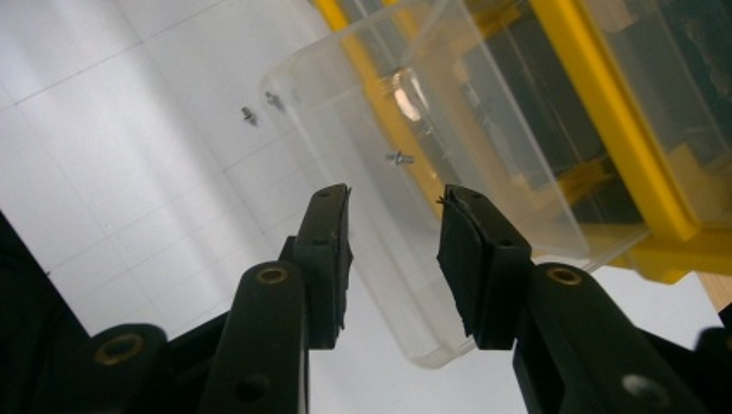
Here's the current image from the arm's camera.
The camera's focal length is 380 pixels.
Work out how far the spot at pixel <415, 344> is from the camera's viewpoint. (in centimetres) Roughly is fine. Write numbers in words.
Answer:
fourteen centimetres
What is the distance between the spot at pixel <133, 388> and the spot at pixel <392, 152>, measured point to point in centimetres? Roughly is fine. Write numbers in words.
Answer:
twenty-nine centimetres
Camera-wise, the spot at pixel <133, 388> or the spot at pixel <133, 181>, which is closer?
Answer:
the spot at pixel <133, 388>
